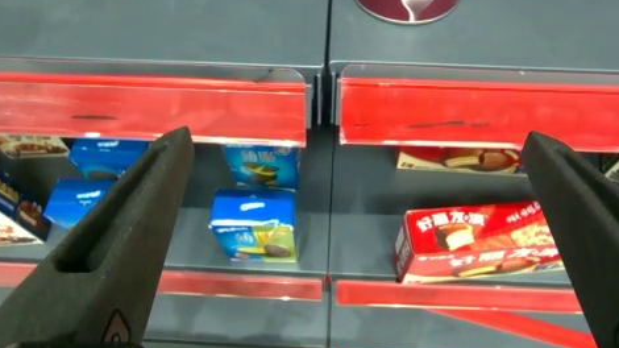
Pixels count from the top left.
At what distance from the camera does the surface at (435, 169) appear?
The depth is 59.3 cm.
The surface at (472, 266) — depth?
48.5 cm, roughly.
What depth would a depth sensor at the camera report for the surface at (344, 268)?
About 53.6 cm.
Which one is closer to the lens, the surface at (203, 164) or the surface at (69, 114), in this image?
The surface at (69, 114) is nearer the lens.
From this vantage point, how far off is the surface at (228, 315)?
About 84.7 cm from the camera.
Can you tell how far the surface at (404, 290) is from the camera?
It's about 53.9 cm away.
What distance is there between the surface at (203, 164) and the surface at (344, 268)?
It comes to 24.9 cm.
